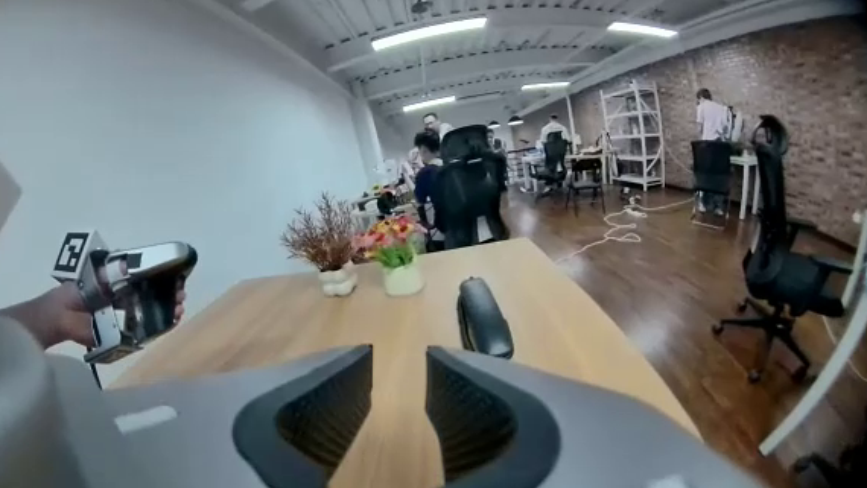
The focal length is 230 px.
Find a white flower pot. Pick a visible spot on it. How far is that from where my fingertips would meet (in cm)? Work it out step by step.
Where the fingertips would meet: pixel (388, 339), depth ≈ 10.7 cm
White flower pot: pixel (405, 280), depth ≈ 54.1 cm
Forward = object depth - fingertip depth = 54.1 - 10.7 = 43.4 cm
Right of the fingertips ≈ 1.4 cm
Down from the fingertips ≈ 6.2 cm
Total distance = √(forward² + right² + down²) = √(43.4² + 1.4² + 6.2²) = 43.9 cm
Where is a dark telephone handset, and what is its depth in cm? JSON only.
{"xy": [485, 333], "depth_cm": 31.4}
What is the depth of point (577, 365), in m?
0.25
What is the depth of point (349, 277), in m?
0.61
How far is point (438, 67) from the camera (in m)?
3.71
